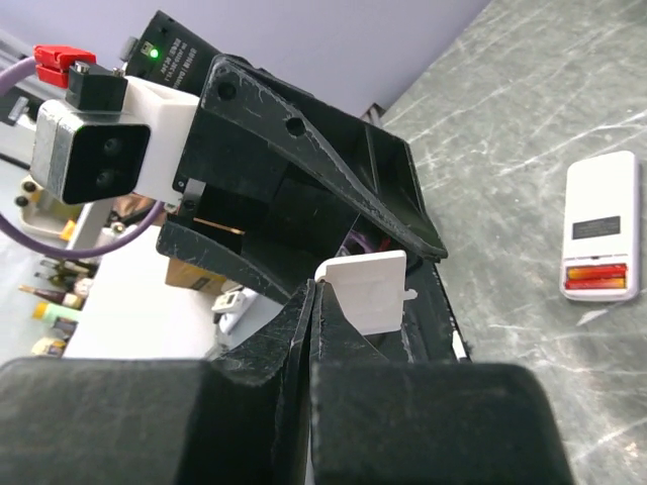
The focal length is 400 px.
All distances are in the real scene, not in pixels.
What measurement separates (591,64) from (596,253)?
23.1cm

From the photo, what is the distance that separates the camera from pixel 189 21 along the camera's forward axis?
632mm

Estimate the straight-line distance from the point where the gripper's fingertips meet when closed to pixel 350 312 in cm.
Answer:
1.6

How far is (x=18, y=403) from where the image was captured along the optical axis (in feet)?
0.104

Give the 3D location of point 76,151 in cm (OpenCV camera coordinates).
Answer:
(-10.6, -3.7, 16.4)

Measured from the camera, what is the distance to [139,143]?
0.187 metres

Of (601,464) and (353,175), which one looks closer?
(353,175)

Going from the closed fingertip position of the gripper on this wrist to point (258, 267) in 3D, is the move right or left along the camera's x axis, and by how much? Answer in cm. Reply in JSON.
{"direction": "left", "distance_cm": 3.0}

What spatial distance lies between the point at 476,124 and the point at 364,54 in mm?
272

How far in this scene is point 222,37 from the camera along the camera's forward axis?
652 mm

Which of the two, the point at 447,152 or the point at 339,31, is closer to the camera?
the point at 447,152

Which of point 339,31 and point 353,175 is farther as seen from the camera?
point 339,31

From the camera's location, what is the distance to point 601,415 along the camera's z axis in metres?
0.292

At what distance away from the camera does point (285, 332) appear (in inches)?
3.66

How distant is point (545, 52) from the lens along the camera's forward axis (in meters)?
0.480

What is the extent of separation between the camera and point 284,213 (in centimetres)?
21.8

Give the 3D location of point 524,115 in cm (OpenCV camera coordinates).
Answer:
(22.9, -14.7, 46.7)

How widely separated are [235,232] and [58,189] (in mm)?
80

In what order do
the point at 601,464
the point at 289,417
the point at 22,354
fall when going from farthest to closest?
the point at 22,354
the point at 601,464
the point at 289,417

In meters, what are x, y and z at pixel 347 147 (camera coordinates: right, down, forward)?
(0.008, -0.047, 0.199)

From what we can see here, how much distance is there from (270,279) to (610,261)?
0.281 m

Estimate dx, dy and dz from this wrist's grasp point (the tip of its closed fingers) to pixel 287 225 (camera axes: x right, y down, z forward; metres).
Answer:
(-0.019, -0.026, 0.073)

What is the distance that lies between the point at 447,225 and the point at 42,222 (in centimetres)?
277.2

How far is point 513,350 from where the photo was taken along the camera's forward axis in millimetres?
364

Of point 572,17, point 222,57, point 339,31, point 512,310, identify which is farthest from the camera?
point 339,31

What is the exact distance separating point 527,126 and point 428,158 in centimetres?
14.8

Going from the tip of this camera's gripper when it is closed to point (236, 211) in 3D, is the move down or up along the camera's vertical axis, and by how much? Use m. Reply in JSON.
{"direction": "up", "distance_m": 0.034}
